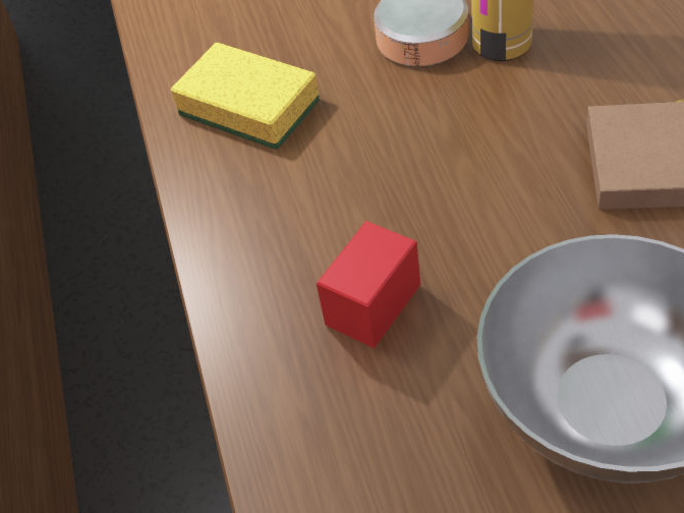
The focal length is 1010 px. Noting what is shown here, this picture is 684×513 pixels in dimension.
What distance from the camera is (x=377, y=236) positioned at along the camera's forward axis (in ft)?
2.372

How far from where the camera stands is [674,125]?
802 millimetres

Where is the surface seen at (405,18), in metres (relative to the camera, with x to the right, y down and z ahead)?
(0.057, -0.213, 0.905)

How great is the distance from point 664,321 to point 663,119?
197 mm

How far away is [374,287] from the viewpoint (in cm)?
69.4

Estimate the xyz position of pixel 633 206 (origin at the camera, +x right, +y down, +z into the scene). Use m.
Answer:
(0.223, -0.039, 0.778)

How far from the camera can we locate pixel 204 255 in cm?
80.0

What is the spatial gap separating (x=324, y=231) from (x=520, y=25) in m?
0.257

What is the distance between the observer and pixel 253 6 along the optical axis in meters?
1.001

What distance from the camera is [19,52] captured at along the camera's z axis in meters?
2.105

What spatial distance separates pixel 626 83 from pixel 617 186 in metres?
0.143

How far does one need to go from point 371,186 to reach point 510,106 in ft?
0.479

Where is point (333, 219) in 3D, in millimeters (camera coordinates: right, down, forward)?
(-7, -30, 809)

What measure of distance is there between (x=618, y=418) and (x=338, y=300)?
7.94 inches

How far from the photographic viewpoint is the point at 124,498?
1.417 m

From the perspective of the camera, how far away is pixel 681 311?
0.681 meters

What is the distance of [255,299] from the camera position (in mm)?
766
